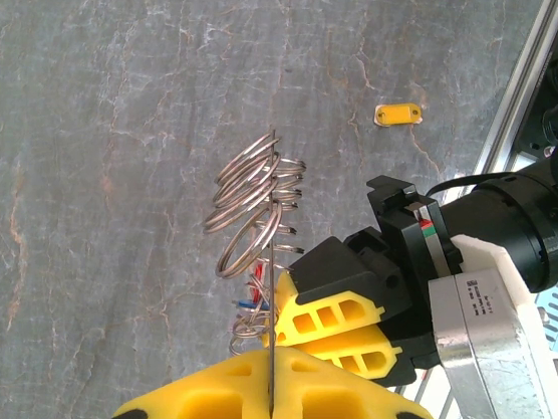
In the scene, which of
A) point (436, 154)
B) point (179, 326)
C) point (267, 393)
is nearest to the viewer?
point (267, 393)

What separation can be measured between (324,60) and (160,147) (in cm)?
20.9

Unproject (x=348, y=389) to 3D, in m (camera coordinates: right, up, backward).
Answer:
(0.013, -0.032, -0.070)

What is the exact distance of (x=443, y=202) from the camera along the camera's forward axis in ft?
1.40

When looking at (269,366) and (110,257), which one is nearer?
(269,366)

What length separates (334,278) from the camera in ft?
0.58

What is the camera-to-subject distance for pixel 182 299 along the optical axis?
414 millimetres

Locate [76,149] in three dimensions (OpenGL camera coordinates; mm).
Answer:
(-227, 68, -435)

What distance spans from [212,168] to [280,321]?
281mm

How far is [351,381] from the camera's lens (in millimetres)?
73

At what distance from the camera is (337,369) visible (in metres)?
0.08

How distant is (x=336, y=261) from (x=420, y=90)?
329 mm

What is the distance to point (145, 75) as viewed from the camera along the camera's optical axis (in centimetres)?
44.7

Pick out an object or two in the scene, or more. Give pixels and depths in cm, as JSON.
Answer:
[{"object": "tabletop", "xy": [90, 129], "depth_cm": 43.8}, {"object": "yellow-orange key", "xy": [397, 114], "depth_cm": 43.9}]

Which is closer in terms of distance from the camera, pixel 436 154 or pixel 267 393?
pixel 267 393

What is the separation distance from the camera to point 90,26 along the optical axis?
0.46 m

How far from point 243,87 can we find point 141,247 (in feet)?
0.69

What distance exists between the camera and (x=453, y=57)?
454 millimetres
